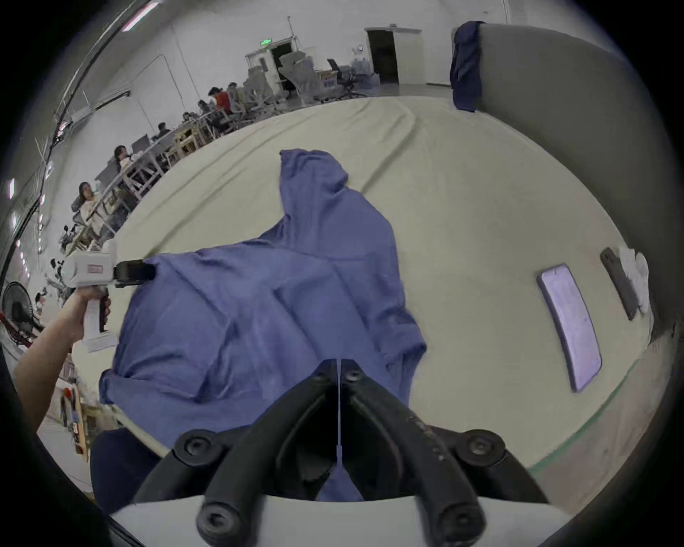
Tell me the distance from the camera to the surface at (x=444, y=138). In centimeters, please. The surface at (x=444, y=138) sits 40.9 centimetres from the camera.
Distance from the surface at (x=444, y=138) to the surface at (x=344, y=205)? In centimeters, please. The segment joining the surface at (x=344, y=205) and the surface at (x=444, y=138) has a length of 38.5 centimetres.
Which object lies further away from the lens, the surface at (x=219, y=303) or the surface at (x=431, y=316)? Between the surface at (x=219, y=303) and the surface at (x=431, y=316), the one lying at greater depth is the surface at (x=219, y=303).
